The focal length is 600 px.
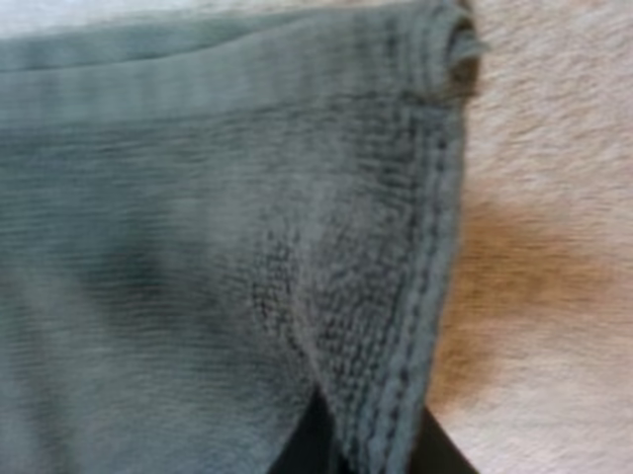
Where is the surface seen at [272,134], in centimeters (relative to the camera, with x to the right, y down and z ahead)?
(-1.2, -2.5, 13.7)

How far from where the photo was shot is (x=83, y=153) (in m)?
0.148

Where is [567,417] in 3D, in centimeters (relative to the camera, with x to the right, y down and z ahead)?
(7.9, 5.6, 19.7)

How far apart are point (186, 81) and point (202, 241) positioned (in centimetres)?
3.9

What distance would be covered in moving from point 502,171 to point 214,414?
4.24 inches

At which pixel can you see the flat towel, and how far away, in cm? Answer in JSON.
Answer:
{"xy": [198, 248], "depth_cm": 15.2}

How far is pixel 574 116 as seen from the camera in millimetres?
172

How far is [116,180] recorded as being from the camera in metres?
0.149

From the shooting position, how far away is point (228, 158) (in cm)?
14.3

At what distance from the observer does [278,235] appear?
5.50 inches

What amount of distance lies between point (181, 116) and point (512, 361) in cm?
12.5

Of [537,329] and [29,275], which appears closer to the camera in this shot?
[29,275]

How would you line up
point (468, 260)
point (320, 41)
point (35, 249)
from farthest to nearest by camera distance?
point (468, 260), point (35, 249), point (320, 41)

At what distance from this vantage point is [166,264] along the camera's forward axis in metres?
0.156

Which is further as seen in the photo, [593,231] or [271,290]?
[593,231]

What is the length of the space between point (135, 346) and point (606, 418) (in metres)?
0.149

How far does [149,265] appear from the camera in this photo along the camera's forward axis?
157mm

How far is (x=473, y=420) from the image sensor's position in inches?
7.78
